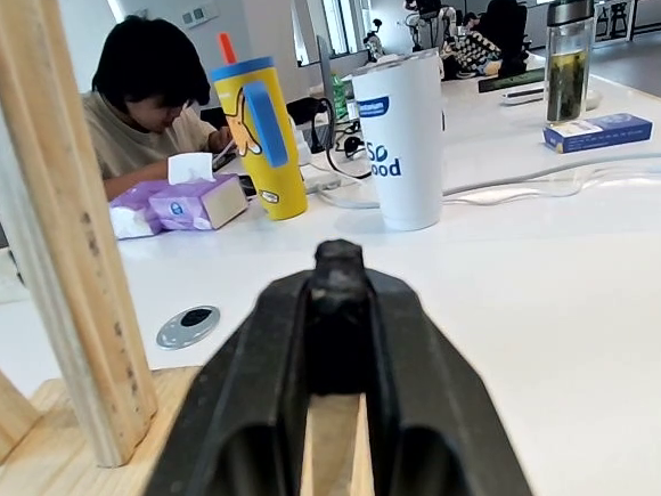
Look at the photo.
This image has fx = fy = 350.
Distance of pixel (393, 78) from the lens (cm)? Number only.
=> 31.7
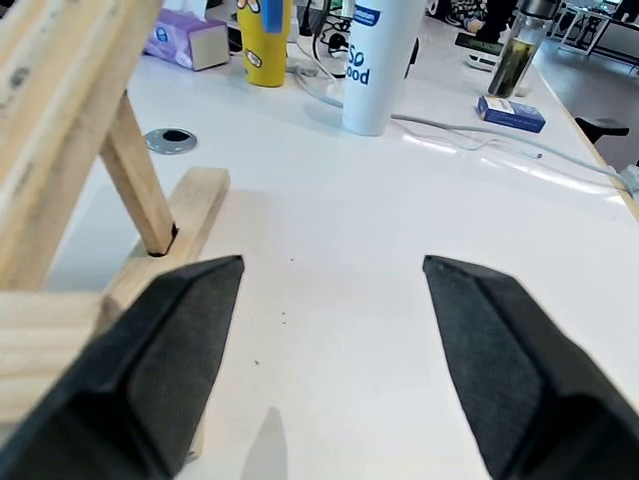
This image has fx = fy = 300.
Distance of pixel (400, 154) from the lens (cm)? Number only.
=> 41.2
